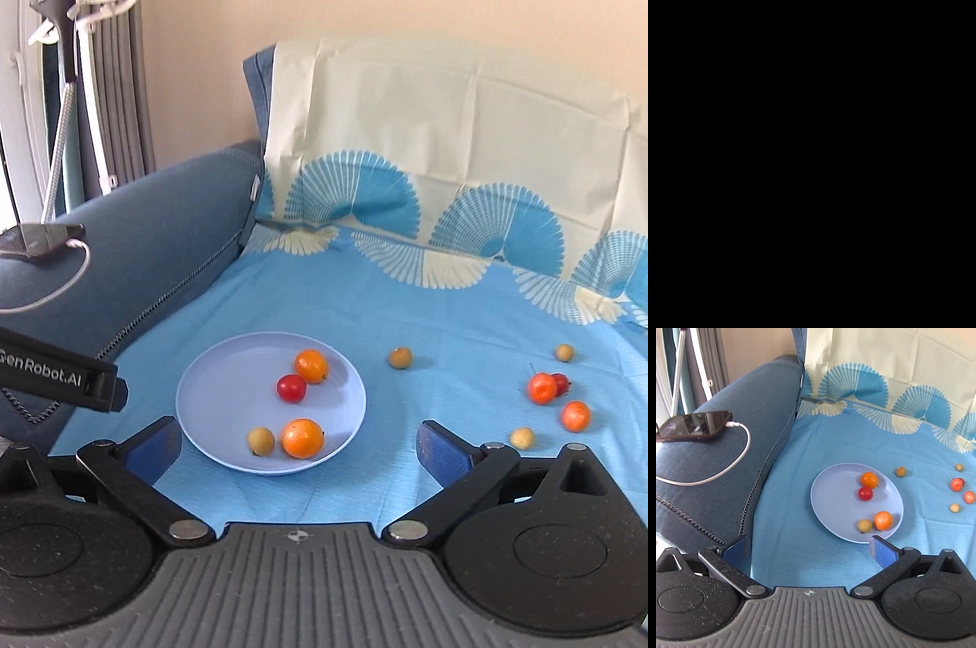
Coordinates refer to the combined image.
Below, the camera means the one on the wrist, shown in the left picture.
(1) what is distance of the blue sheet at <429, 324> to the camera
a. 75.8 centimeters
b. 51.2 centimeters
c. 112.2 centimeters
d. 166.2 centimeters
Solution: b
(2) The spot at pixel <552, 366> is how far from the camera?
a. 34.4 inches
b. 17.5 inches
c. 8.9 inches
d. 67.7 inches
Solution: b
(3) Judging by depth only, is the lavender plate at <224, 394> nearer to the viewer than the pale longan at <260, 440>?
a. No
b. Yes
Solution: a
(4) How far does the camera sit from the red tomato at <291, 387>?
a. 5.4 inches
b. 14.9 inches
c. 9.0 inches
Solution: b
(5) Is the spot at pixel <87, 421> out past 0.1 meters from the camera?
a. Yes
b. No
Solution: a
